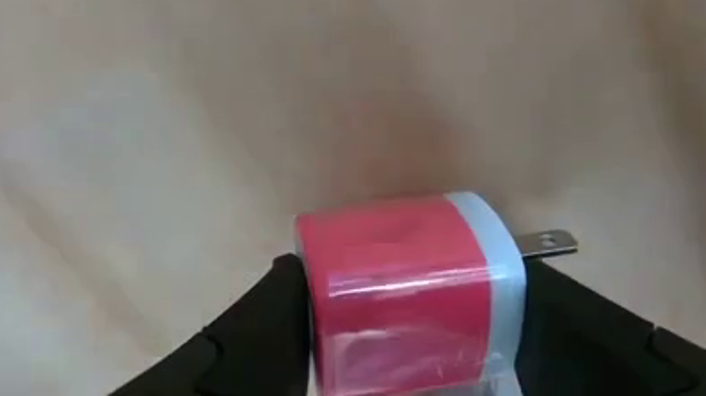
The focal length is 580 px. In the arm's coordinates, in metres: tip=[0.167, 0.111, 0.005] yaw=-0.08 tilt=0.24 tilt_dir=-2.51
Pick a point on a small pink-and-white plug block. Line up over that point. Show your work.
Small pink-and-white plug block: at (409, 297)
Spot straight below the gripper: (424, 288)
Offset right in the image ≈ -0.001 m
Offset up in the image ≈ 0.012 m
Image right, in the arm's axes = (cos(yaw), sin(yaw)) = (cos(-0.08), sin(-0.08)) = (0.997, -0.080)
Image up, in the arm's axes = (-sin(yaw), cos(yaw)) = (0.080, 0.997)
Move = offset right × image right + offset up × image up = -0.001 × (0.997, -0.080) + 0.012 × (0.080, 0.997) = (0.000, 0.012) m
Target = tip + move = (0.167, 0.111) + (0.000, 0.012) = (0.167, 0.123) m
Length of the move = √(0.000² + 0.012²) = 0.012 m
Lined up to begin with (within 0.02 m)? 0.012 < 0.02, so yes
